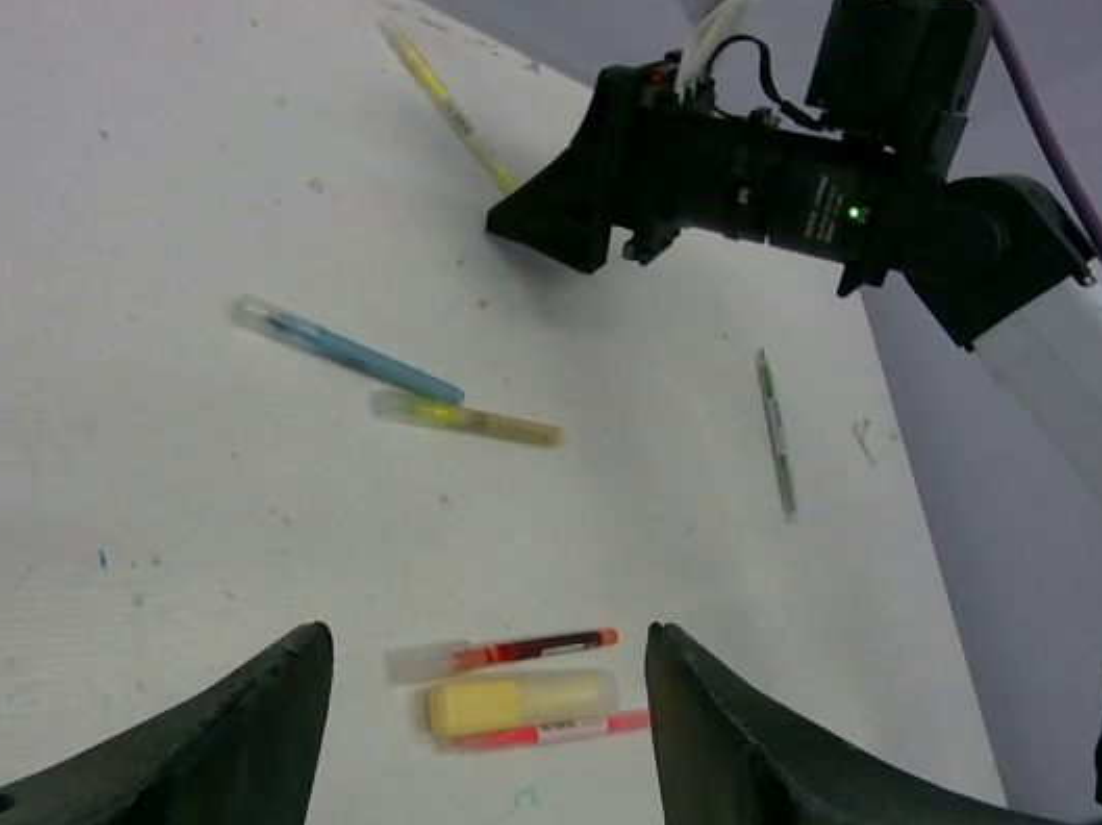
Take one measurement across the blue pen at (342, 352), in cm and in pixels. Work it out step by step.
True size ≈ 11.5 cm
Edge pixels: (237, 306), (458, 404)
Size in pixels = √((458 − 237)² + (404 − 306)²) = 242 px
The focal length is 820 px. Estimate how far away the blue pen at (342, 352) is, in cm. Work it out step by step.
Depth = focal length × true size ÷ size in pixels = 820 × 11.5 ÷ 242 = 39.0 cm
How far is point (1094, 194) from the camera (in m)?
0.733
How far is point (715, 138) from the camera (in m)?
0.391
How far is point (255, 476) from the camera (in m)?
0.340
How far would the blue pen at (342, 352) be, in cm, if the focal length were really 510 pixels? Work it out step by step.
Depth = focal length × true size ÷ size in pixels = 510 × 11.5 ÷ 242 = 24.2 cm
